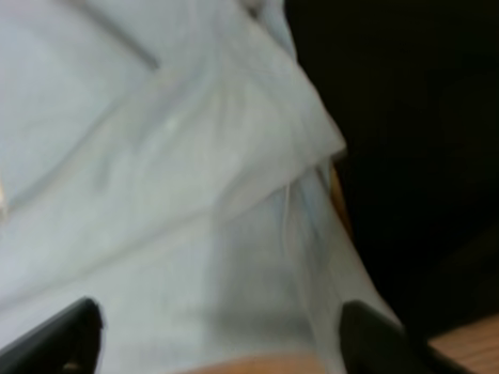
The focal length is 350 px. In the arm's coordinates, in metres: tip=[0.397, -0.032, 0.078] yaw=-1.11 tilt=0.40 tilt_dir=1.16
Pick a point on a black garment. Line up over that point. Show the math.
Black garment: at (434, 73)
Spot straight below the gripper: (264, 238)
Gap right in the image ~ 0.072 m
Gap up in the image ~ 0.077 m
Image right, in the arm's axes = (cos(yaw), sin(yaw)) = (cos(-1.11), sin(-1.11)) = (0.445, -0.896)
Image up, in the arm's axes = (-sin(yaw), cos(yaw)) = (0.896, 0.445)
Move = gap right * image right + gap up * image up = 0.072 * (0.445, -0.896) + 0.077 * (0.896, 0.445) = (0.101, -0.030) m
New position = tip + move = (0.397, -0.032) + (0.101, -0.030) = (0.498, -0.062) m
Distance to move = sqrt(0.101**2 + (-0.030)**2) = 0.105 m
Lined up already (within 0.02 m)? 0.105 >= 0.02, so no
